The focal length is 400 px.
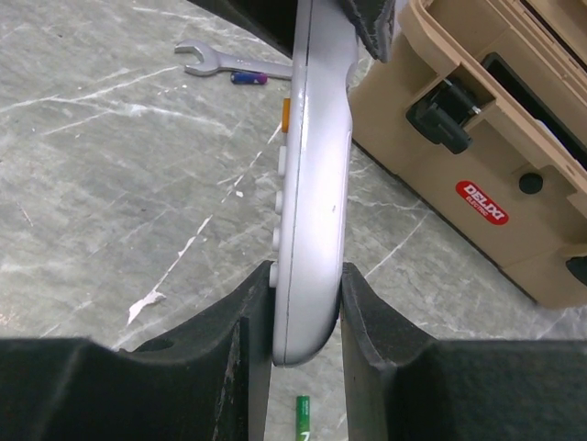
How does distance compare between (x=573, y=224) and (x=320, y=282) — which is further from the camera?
(x=573, y=224)

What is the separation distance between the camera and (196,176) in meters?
0.376

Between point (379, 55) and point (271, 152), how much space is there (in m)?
0.304

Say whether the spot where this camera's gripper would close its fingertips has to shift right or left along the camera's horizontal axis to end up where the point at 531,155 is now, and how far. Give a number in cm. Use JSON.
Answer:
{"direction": "right", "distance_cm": 22.6}

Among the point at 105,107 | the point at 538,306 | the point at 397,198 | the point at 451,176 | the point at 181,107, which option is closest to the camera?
the point at 105,107

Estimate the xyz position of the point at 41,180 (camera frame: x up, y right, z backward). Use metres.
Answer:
(0.030, -0.189, -0.312)

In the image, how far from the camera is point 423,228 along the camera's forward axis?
0.497 meters

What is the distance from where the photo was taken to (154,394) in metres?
0.050

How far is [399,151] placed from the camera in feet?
1.533

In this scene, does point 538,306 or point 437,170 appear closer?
point 437,170

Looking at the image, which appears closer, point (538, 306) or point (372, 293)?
point (372, 293)

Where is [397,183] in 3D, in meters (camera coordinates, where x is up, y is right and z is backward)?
(0.048, 0.136, -0.509)

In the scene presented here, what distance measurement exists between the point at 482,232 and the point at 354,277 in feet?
1.445

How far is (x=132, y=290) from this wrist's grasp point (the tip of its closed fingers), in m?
0.206

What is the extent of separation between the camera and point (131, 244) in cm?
32.2

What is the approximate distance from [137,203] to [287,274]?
263 millimetres

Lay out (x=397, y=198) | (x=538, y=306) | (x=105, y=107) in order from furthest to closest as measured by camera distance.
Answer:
(x=538, y=306), (x=397, y=198), (x=105, y=107)

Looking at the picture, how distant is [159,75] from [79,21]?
0.083 meters

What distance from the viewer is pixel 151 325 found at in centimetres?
30.4

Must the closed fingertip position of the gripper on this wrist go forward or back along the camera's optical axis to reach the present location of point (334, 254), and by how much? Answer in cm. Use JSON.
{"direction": "back", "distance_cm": 3.6}

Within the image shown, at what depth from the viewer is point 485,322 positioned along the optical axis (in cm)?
47.8

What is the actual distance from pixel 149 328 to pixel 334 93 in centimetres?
25.3

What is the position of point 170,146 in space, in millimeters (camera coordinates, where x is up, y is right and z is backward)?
(68, -113, -376)

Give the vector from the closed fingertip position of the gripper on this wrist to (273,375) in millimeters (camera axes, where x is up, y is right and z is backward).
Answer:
(-109, -21, -181)

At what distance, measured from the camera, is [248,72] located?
1.507 feet

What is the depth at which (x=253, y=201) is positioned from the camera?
1.289 ft

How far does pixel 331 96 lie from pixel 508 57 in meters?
0.533
